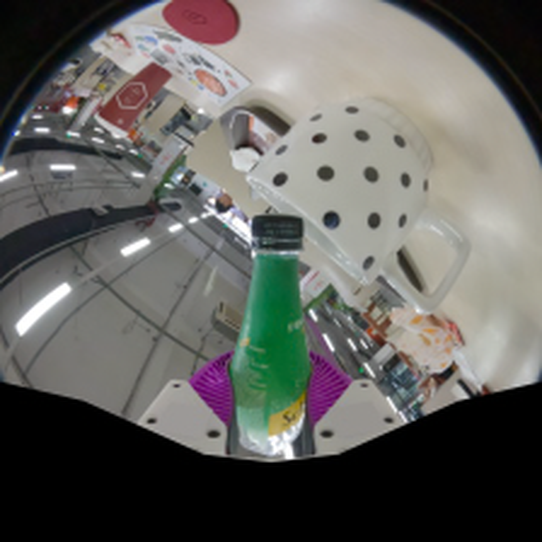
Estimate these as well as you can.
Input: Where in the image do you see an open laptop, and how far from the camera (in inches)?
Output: I can't spot any open laptop.
Input: At which pixel can you see the green bottle, and how far away, in inches?
Output: <277, 339>, 3.7 inches
Input: Depth comparison between pixel <160, 165> and pixel <248, 148>: which is farther?
Output: Of the pair pixel <160, 165> and pixel <248, 148>, the one farther out is pixel <160, 165>.
Input: Which has the lower depth value, pixel <446, 310> or pixel <141, 352>?
Output: Comparing how far pixel <446, 310> and pixel <141, 352> are from the camera, the nearer is pixel <446, 310>.
